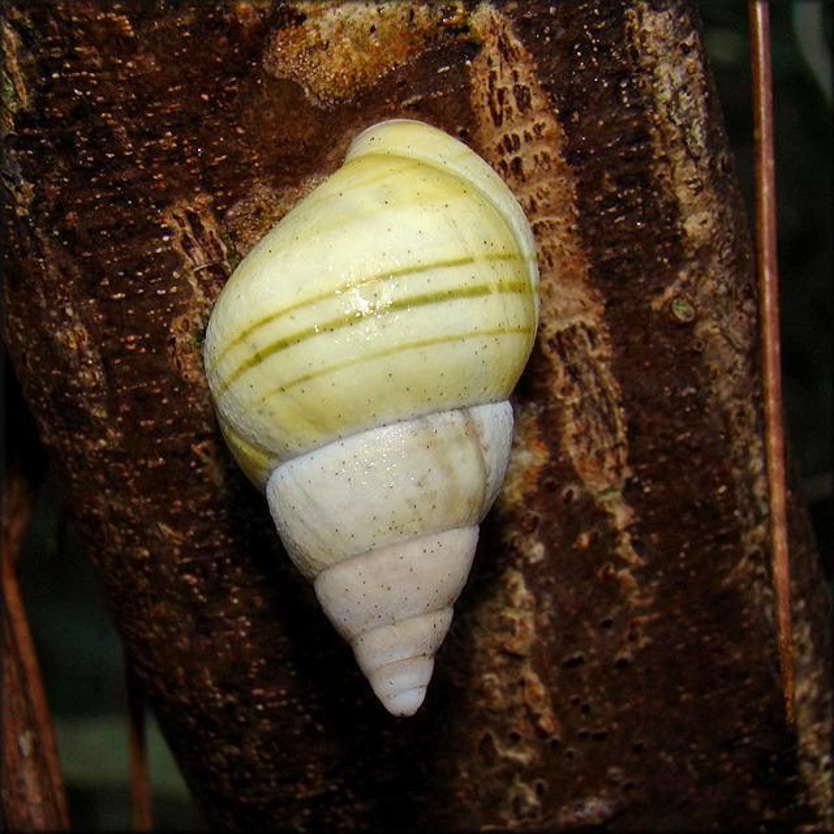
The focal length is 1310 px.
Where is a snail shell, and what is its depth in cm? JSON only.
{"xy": [382, 386], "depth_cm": 10.9}
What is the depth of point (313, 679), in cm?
14.5
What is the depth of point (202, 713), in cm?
14.8
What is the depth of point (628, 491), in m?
0.142
